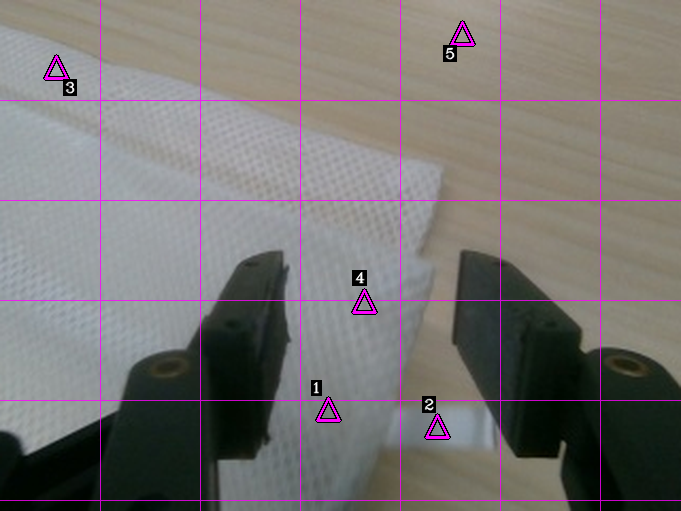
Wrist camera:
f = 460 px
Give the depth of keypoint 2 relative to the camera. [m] 0.173
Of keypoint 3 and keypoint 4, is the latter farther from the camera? No.
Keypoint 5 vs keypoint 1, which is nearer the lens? keypoint 1
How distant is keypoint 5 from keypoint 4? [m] 0.140
